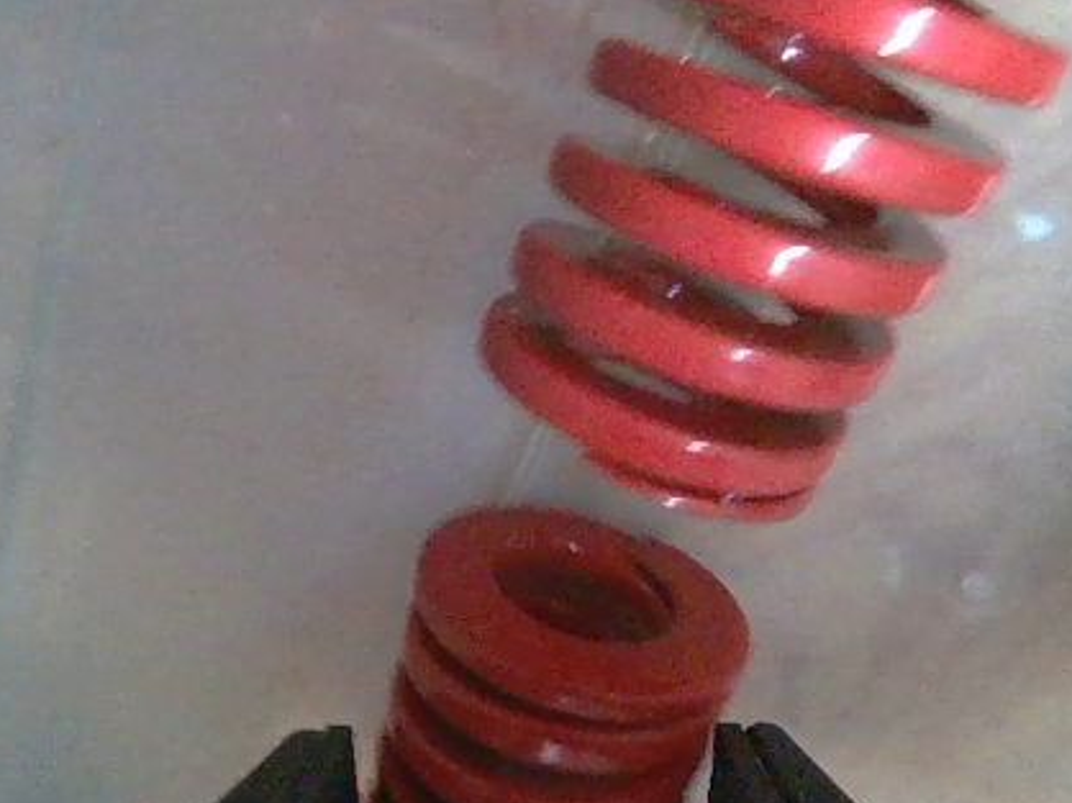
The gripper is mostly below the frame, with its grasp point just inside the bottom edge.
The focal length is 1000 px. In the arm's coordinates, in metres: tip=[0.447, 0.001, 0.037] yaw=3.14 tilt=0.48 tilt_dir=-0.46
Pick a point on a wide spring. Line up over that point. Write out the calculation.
Wide spring: at (816, 175)
Where the gripper would land: (532, 769)
Error right in the image ≈ 0.025 m
Error up in the image ≈ 0.055 m
Image right, in the arm's axes = (cos(yaw), sin(yaw)) = (cos(3.14), sin(3.14)) = (-1.000, 0.002)
Image up, in the arm's axes = (-sin(yaw), cos(yaw)) = (-0.002, -1.000)
Move = error right × image right + error up × image up = 0.025 × (-1.000, 0.002) + 0.055 × (-0.002, -1.000) = (-0.025, -0.055) m
New position = tip + move = (0.447, 0.001) + (-0.025, -0.055) = (0.422, -0.054) m
Distance to move = √((-0.025)² + (-0.055)²) = 0.060 m
Already lined up (within 0.02 m)? 0.060 ≥ 0.02, so no
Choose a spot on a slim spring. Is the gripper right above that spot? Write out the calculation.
Slim spring: at (573, 647)
Where the gripper would land: (532, 769)
Error right in the image ≈ 0.008 m
Error up in the image ≈ 0.019 m
Image right, in the arm's axes = (cos(yaw), sin(yaw)) = (cos(3.14), sin(3.14)) = (-1.000, 0.002)
Image up, in the arm's axes = (-sin(yaw), cos(yaw)) = (-0.002, -1.000)
Move = error right × image right + error up × image up = 0.008 × (-1.000, 0.002) + 0.019 × (-0.002, -1.000) = (-0.008, -0.019) m
New position = tip + move = (0.447, 0.001) + (-0.008, -0.019) = (0.439, -0.018) m
Distance to move = √((-0.008)² + (-0.019)²) = 0.021 m
Lined up (within 0.02 m)? 0.021 ≥ 0.02, so no
